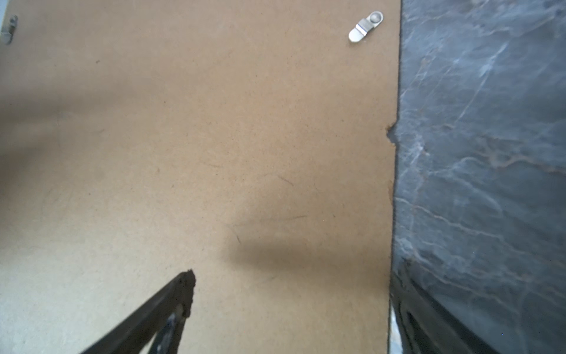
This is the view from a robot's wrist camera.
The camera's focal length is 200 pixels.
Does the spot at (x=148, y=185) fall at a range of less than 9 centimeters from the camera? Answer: No
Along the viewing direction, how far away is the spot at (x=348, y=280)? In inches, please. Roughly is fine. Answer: 4 inches
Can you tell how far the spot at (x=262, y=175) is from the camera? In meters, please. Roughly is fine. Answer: 0.12 meters
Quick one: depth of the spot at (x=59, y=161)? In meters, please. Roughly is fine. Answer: 0.17 meters
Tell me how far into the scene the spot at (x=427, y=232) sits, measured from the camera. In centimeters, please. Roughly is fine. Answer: 9 centimeters
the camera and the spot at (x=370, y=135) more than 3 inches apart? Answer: Yes
